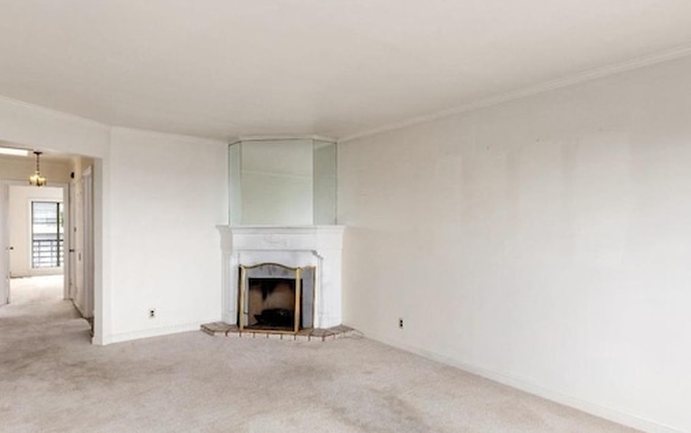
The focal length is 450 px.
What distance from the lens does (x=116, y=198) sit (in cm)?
476

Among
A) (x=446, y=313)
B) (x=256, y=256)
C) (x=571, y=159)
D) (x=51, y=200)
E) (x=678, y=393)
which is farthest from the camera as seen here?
(x=51, y=200)

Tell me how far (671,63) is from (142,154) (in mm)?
4701

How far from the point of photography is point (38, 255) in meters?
10.6

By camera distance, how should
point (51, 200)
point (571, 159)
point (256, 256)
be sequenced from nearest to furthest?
point (571, 159) < point (256, 256) < point (51, 200)

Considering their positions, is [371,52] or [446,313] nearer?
[371,52]

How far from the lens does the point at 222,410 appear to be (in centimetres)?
303

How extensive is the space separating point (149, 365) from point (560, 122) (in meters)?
3.90

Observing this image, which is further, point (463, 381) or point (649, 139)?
point (463, 381)

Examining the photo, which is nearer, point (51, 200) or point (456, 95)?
point (456, 95)

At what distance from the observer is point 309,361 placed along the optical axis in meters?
4.17

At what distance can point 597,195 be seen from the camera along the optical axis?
10.1 ft

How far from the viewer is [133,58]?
9.27 feet

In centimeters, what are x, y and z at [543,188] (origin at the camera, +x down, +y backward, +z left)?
(-21, -340, -147)

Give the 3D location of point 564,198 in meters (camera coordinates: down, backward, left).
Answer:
(-0.13, -3.27, -1.56)

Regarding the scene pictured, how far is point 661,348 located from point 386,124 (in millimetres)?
2981

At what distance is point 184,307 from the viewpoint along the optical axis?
17.2 ft

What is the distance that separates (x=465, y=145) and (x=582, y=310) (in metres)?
1.63

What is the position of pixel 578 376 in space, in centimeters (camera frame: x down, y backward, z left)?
(112, -316, -162)

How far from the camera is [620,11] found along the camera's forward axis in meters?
2.25

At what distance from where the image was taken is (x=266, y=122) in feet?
15.1

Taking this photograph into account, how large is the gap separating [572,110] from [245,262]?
3738 millimetres

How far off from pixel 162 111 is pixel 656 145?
12.6ft
